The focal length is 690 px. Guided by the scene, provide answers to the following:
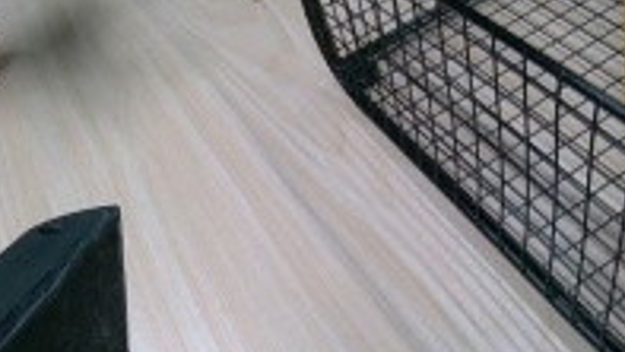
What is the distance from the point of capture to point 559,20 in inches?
13.37

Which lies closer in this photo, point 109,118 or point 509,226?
point 509,226

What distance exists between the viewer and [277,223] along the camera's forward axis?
298 millimetres

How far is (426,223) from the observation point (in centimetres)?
27.8

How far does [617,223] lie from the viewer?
0.837 ft

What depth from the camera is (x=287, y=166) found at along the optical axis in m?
0.320

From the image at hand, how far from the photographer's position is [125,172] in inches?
13.57

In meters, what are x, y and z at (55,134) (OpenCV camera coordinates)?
(-0.141, -0.022, 0.381)

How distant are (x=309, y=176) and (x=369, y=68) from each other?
6.9 centimetres

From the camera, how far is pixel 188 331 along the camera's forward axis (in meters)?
0.272

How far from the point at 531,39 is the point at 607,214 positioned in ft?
0.373

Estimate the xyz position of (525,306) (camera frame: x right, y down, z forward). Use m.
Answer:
(0.076, 0.046, 0.243)

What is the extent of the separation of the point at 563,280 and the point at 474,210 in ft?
0.143

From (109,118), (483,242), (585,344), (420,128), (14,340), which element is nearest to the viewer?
(14,340)

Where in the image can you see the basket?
(480, 109)

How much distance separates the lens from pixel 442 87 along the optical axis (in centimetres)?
32.9

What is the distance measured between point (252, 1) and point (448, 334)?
0.257 meters

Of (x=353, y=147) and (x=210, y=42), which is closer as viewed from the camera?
(x=353, y=147)
